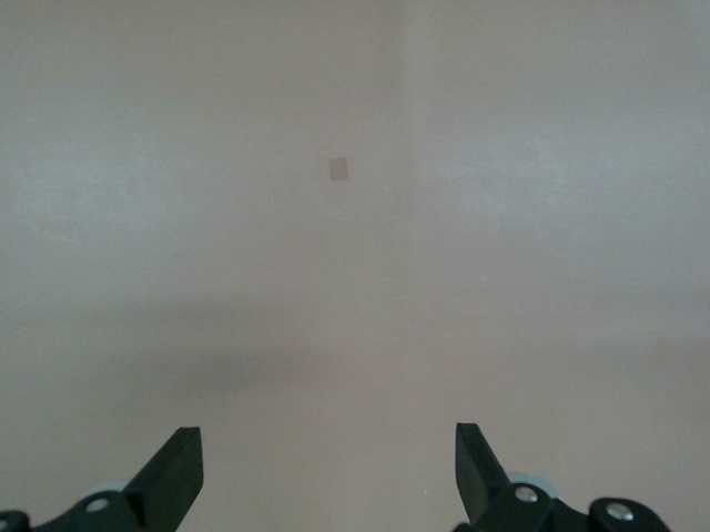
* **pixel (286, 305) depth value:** 23.3in
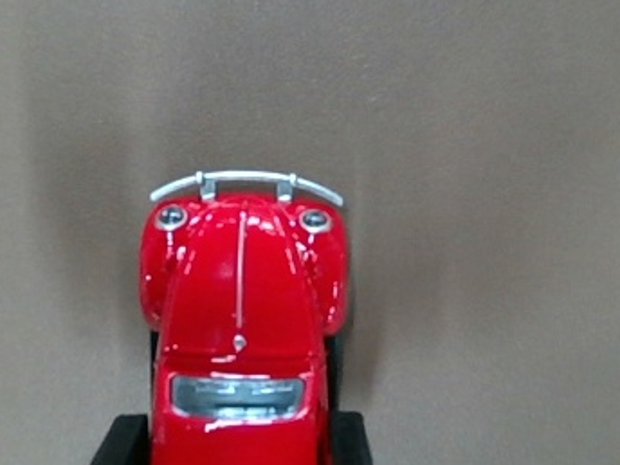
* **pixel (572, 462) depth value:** 6.9in
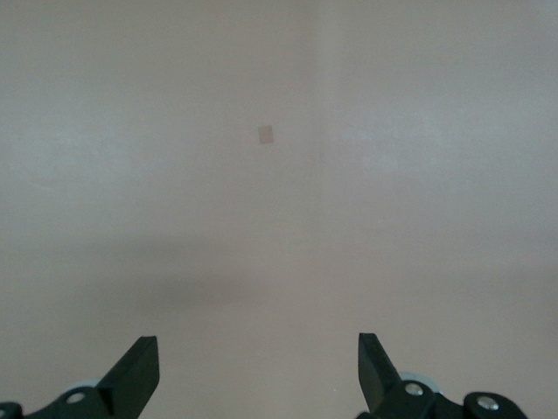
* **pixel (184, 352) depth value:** 23.9in
